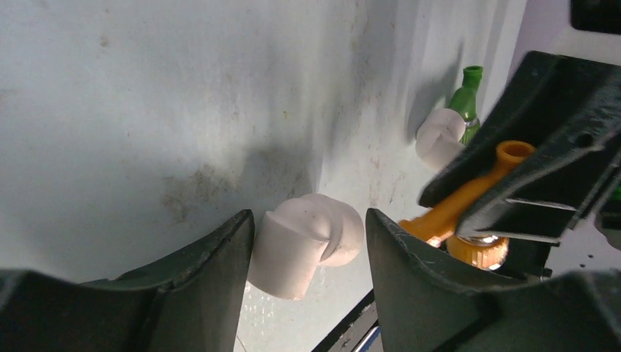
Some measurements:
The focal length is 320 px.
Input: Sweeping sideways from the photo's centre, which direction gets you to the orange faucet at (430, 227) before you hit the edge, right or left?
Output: Right.
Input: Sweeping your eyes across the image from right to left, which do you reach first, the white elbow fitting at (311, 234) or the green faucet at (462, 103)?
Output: The green faucet.
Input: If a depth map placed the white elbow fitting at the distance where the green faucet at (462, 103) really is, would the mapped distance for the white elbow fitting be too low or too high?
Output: Too high.
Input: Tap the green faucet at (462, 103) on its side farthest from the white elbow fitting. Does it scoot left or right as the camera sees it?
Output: Left.
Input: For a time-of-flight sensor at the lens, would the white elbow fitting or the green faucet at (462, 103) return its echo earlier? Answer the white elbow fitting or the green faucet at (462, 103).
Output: The white elbow fitting.
